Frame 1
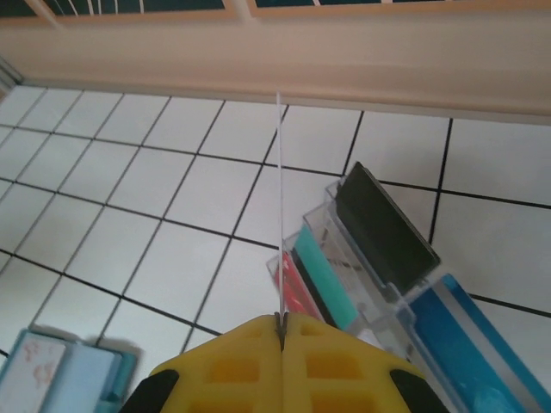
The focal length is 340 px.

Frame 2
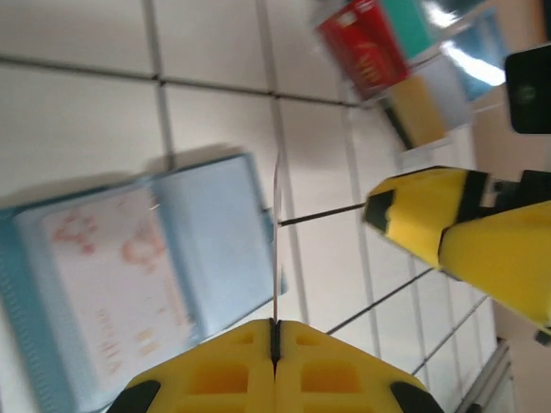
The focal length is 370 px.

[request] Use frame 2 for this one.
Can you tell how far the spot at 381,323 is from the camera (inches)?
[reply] 15.0
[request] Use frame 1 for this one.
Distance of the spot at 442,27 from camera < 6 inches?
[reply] nope
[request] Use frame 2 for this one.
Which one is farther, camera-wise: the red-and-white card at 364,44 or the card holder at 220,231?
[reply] red-and-white card
